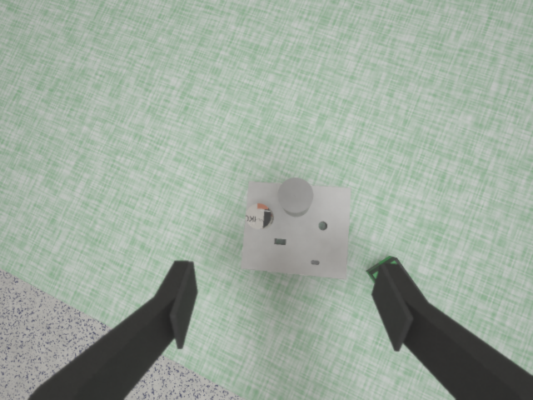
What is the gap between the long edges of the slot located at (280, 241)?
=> about 6 mm
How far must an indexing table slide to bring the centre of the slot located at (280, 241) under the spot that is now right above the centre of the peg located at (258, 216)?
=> about 30 mm
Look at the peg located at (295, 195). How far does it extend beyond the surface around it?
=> about 64 mm
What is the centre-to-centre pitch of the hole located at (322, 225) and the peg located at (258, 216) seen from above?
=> about 61 mm
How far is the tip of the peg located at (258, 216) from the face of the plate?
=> about 26 mm
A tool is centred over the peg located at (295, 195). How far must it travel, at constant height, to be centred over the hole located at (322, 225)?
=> about 34 mm
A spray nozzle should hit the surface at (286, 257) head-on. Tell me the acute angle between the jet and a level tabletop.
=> about 90 deg
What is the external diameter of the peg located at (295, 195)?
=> about 28 mm
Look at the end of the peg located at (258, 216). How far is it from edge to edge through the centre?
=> about 24 mm
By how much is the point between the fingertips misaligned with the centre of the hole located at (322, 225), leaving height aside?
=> about 38 mm
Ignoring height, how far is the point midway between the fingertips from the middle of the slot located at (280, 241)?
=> about 16 mm
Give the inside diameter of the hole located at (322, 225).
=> about 9 mm
